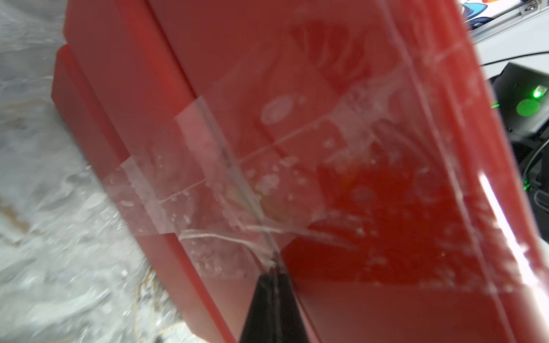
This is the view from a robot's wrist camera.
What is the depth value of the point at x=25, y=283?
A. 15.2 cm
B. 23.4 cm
A.
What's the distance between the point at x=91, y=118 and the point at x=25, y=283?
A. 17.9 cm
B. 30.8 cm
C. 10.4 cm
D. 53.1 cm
C.
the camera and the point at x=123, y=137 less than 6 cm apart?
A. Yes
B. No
B.
